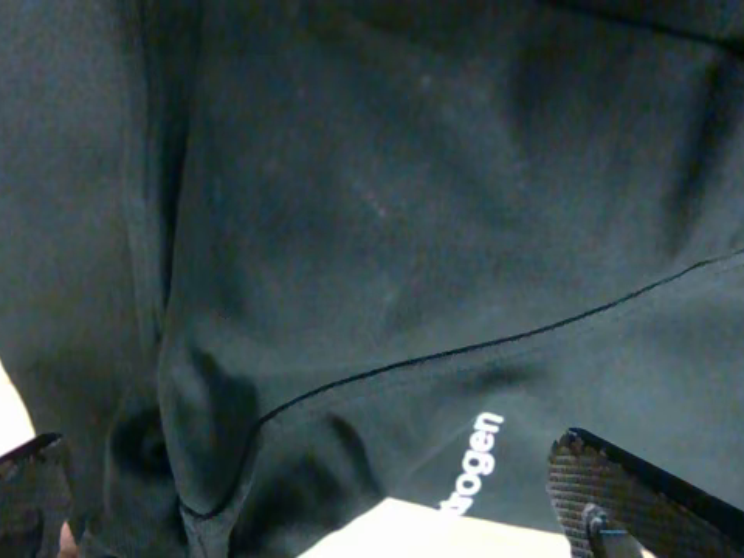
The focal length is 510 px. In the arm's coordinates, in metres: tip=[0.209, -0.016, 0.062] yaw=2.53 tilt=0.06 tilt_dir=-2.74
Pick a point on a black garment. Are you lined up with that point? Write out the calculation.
Black garment: at (344, 223)
Where the gripper would land: (302, 306)
Offset right in the image ~ 0.012 m
Offset up in the image ~ 0.024 m
Image right, in the arm's axes = (cos(yaw), sin(yaw)) = (cos(2.53), sin(2.53)) = (-0.819, 0.574)
Image up, in the arm's axes = (-sin(yaw), cos(yaw)) = (-0.574, -0.819)
Move = offset right * image right + offset up * image up = 0.012 * (-0.819, 0.574) + 0.024 * (-0.574, -0.819) = (-0.024, -0.013) m
Goal = tip + move = (0.209, -0.016) + (-0.024, -0.013) = (0.185, -0.029) m
Length of the move = sqrt((-0.024)**2 + (-0.013)**2) = 0.027 m
Lined up (within 0.02 m)? 0.027 >= 0.02, so no
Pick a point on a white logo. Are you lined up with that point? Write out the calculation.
White logo: at (479, 459)
Where the gripper would land: (302, 306)
Offset right in the image ~ 0.065 m
Offset up in the image ~ -0.065 m
Image right, in the arm's axes = (cos(yaw), sin(yaw)) = (cos(2.53), sin(2.53)) = (-0.819, 0.574)
Image up, in the arm's axes = (-sin(yaw), cos(yaw)) = (-0.574, -0.819)
Move = offset right * image right + offset up * image up = 0.065 * (-0.819, 0.574) + (-0.065) * (-0.574, -0.819) = (-0.016, 0.091) m
Goal = tip + move = (0.209, -0.016) + (-0.016, 0.091) = (0.193, 0.075) m
Length of the move = sqrt((-0.016)**2 + 0.091**2) = 0.092 m
Lined up (within 0.02 m)? 0.092 >= 0.02, so no
